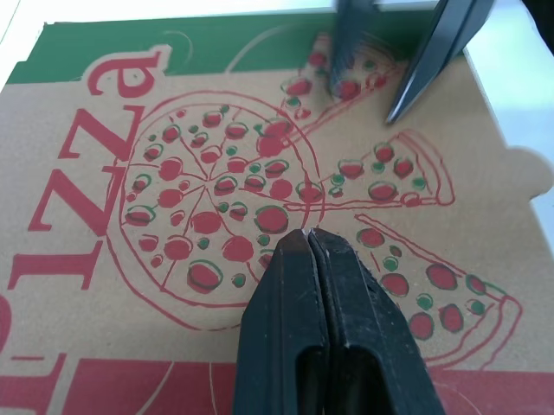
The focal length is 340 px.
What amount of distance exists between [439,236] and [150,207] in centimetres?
9.5

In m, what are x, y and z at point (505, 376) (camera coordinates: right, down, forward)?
(0.056, 0.041, 0.083)

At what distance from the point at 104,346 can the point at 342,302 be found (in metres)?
0.073

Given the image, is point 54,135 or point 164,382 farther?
point 54,135

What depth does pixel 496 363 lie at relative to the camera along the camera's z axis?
3.32 inches

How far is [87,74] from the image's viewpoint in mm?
159

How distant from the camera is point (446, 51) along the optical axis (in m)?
0.119

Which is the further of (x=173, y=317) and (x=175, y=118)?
(x=175, y=118)

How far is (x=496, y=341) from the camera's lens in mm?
87

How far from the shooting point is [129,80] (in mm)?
155

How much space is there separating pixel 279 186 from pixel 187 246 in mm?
37

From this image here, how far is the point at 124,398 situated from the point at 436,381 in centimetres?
8.0

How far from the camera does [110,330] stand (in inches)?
3.88

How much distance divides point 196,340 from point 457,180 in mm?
96

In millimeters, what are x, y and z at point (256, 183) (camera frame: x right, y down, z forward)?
(-8, -9, 122)

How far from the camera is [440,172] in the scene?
11.5cm

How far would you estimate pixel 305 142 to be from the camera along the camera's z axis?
0.126 m

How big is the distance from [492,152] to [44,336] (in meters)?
0.153

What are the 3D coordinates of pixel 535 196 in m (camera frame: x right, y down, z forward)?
(0.080, -0.004, 0.105)

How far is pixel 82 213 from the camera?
119mm

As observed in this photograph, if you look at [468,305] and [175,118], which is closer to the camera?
[468,305]
